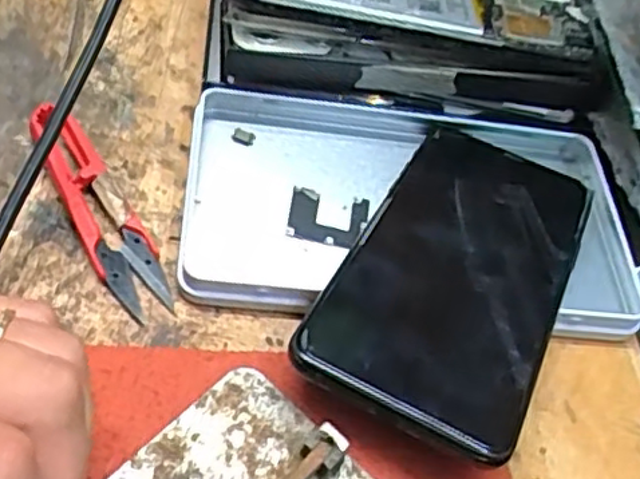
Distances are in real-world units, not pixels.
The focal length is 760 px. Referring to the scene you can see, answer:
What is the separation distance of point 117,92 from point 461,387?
0.197 m

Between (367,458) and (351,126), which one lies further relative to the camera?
(351,126)

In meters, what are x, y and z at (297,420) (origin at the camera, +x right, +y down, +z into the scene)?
(-0.007, 0.060, 0.252)

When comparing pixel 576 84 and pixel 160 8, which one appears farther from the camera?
pixel 160 8

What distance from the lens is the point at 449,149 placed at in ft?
1.133

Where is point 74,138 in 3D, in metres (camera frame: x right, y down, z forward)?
(-0.100, -0.041, 0.303)

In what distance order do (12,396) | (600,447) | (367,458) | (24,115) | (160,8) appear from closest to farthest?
(12,396) → (367,458) → (600,447) → (24,115) → (160,8)

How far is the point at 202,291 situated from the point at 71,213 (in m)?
0.060

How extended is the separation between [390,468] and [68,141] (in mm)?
178

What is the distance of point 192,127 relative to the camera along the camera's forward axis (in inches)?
12.82

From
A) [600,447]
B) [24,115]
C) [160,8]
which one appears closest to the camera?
[600,447]

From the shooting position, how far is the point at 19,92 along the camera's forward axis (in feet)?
1.047

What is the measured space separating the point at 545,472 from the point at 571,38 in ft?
0.606

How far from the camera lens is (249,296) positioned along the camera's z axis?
0.276 metres

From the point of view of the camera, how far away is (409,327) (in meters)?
0.261

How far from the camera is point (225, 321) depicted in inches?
10.94

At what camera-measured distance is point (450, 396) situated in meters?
0.243

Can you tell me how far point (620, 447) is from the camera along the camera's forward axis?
10.92 inches

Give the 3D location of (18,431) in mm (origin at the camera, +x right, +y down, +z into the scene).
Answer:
(-70, 45, 175)

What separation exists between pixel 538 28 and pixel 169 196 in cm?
17.7

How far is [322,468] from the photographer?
0.241 meters

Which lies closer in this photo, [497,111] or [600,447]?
[600,447]

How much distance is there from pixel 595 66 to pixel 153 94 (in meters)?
0.194
